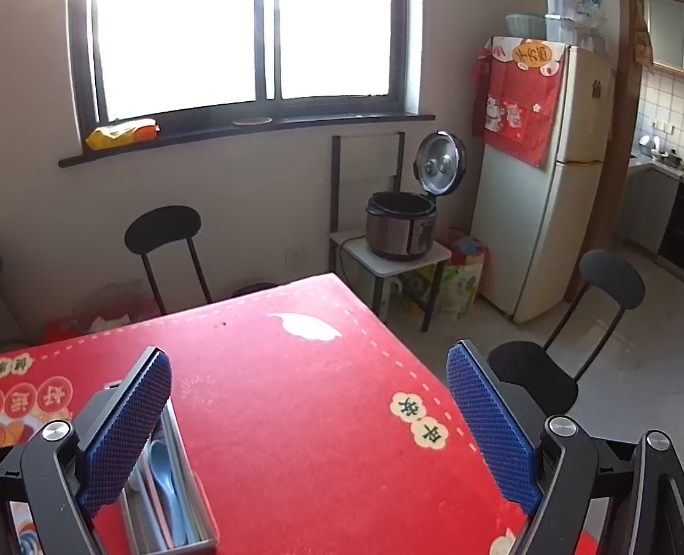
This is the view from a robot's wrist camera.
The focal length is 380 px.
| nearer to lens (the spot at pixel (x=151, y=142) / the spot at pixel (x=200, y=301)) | spot at pixel (x=151, y=142) |
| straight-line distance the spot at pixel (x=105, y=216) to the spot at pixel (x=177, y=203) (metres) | 0.27 |
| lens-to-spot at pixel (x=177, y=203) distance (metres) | 1.27 |
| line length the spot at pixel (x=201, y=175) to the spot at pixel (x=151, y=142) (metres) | 0.23 |
